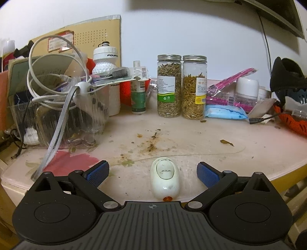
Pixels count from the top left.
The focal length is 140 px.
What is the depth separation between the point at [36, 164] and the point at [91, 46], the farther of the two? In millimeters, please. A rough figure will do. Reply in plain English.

By about 217 mm.

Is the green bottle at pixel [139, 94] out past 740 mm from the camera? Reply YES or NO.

NO.

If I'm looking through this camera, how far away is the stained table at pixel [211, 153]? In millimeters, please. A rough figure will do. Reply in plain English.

It's 189 mm away.

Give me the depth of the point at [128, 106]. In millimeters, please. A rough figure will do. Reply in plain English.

Close to 386 mm.

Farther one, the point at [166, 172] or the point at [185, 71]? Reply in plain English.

The point at [185, 71] is more distant.

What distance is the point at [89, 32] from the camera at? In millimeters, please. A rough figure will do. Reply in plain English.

355 mm.

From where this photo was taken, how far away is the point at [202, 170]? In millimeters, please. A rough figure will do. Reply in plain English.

About 124 mm.

